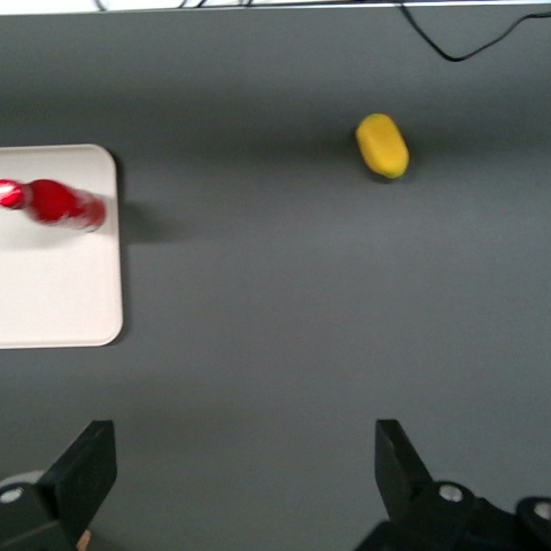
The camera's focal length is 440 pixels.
Operator: If I want the fingers aimed exactly at the bottle, how do I shift them without going forward in meters?
Robot: 0.218 m left, 0.089 m up
Operator: Estimate how much forward motion is left before the fingertips draw level with the bottle. In meters, please.
Robot: 0.318 m
